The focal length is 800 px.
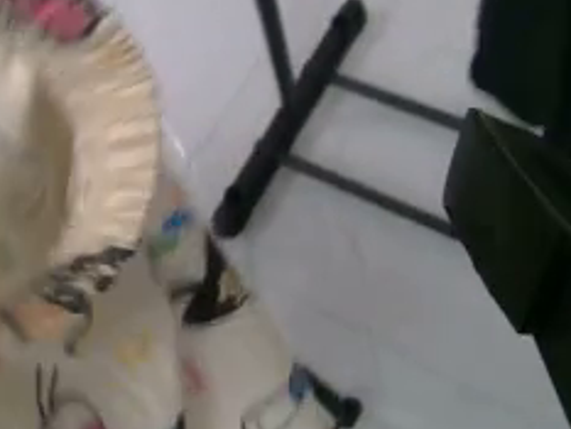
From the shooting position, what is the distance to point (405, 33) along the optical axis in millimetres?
1214

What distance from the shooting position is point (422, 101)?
3.835ft

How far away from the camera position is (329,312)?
1071mm

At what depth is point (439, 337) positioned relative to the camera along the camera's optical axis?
41.39 inches

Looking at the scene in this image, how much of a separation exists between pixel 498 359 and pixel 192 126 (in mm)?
515

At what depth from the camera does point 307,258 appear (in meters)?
1.101

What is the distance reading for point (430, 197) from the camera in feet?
3.672

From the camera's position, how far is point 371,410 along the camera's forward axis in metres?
1.021

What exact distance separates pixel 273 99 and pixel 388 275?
30.8 cm

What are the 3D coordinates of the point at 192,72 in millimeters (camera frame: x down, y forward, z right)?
(-223, 1229, -147)

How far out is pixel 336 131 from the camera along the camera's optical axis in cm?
117.0

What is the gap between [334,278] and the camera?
1.088m

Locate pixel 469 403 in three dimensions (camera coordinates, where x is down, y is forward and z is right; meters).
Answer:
(0.219, 1.019, 0.205)

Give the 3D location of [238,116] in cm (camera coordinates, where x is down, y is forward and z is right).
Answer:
(-14.7, 119.0, -7.3)
